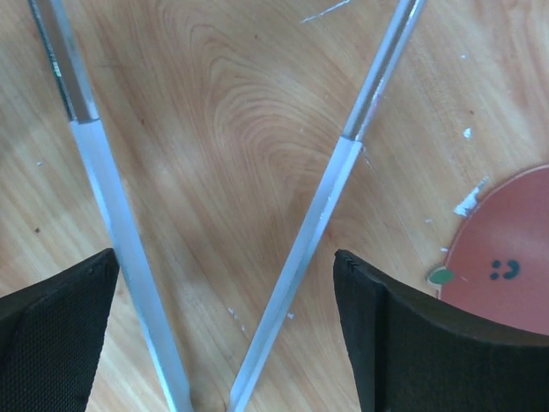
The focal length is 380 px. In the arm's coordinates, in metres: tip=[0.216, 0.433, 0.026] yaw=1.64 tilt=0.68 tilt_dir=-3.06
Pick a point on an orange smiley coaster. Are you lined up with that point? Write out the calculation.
Orange smiley coaster: pixel (529, 273)
Spot straight below the gripper: (227, 251)
Gap right in the picture ~ 0.127 m
Gap up in the picture ~ -0.009 m
Picture right, in the arm's axes = (cos(yaw), sin(yaw)) = (cos(1.64), sin(1.64)) = (-0.069, 0.998)
Picture up, in the arm's axes = (-sin(yaw), cos(yaw)) = (-0.998, -0.069)
Move = gap right * picture right + gap up * picture up = 0.127 * (-0.069, 0.998) + (-0.009) * (-0.998, -0.069) = (0.000, 0.127) m
Target = tip + move = (0.216, 0.433) + (0.000, 0.127) = (0.216, 0.560) m
Length of the move = sqrt(0.000**2 + 0.127**2) = 0.127 m
Lined up (within 0.02 m)? 0.127 >= 0.02, so no
